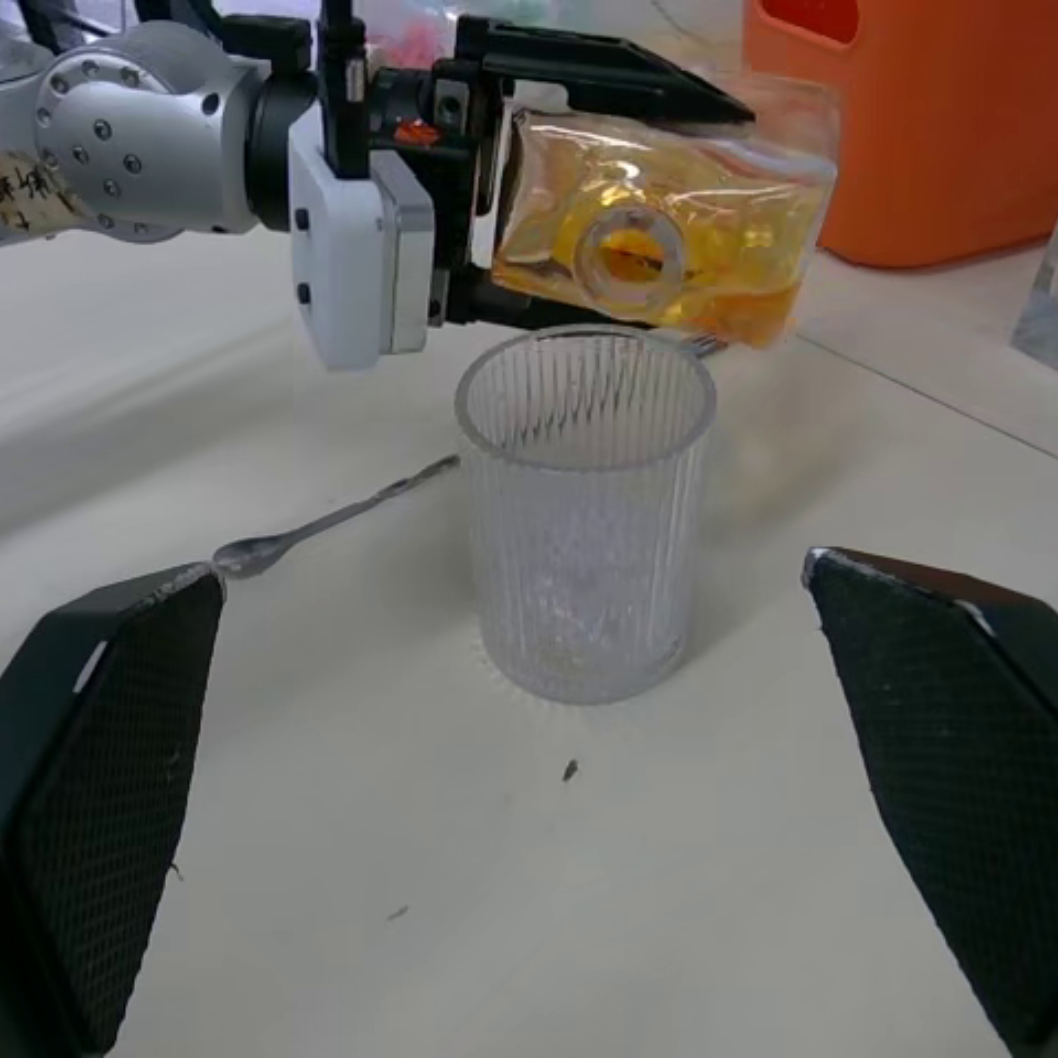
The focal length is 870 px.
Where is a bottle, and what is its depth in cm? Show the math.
Position in the image: (638, 221)
Endpoints: (504, 191), (809, 252)
Size in pixels = √((809 − 504)² + (252 − 191)²) = 311 px
True size ≈ 8.5 cm
Distance from the camera = focal length × true size / size in pixels = 870 × 8.5 / 311 = 23.8 cm
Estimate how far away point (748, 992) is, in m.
0.20
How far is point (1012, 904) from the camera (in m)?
0.07
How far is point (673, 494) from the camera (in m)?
0.22
